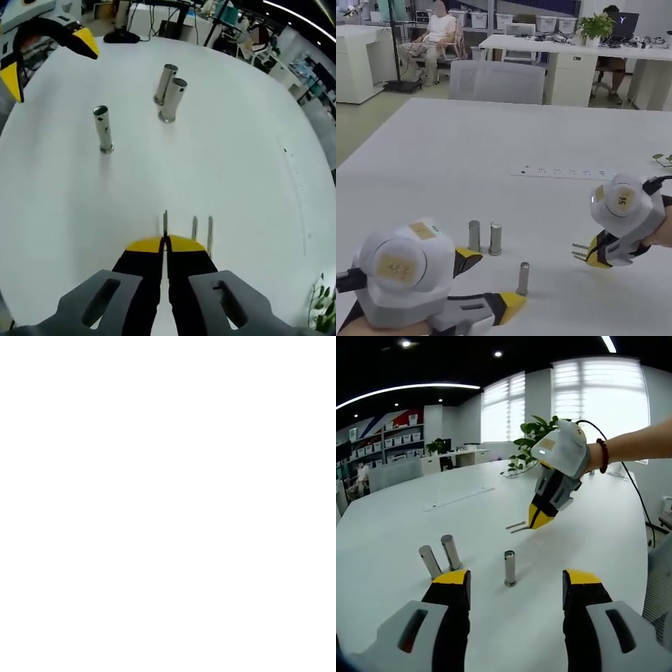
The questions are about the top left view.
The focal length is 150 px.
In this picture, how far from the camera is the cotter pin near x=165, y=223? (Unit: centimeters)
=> Its depth is about 14.7 centimeters.
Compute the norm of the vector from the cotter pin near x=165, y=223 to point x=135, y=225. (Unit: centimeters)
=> The distance is about 3.1 centimeters.
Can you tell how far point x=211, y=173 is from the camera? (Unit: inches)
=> Point x=211, y=173 sits about 7.5 inches away.
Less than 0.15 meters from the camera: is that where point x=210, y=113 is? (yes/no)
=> no
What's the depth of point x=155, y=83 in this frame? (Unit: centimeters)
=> Its depth is about 24.1 centimeters.
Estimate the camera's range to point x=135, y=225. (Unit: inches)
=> Looks like 5.6 inches.
